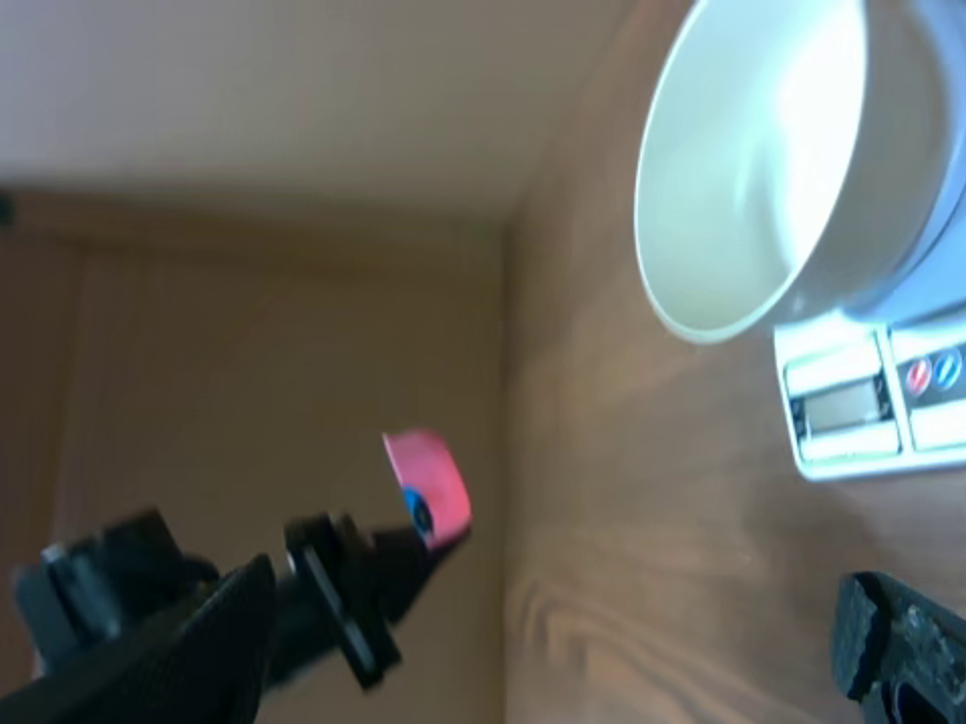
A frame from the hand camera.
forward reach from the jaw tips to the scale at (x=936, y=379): 6.8 inches
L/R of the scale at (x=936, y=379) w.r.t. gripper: Right
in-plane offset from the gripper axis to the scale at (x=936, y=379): 6.0 inches right / 1.9 inches down
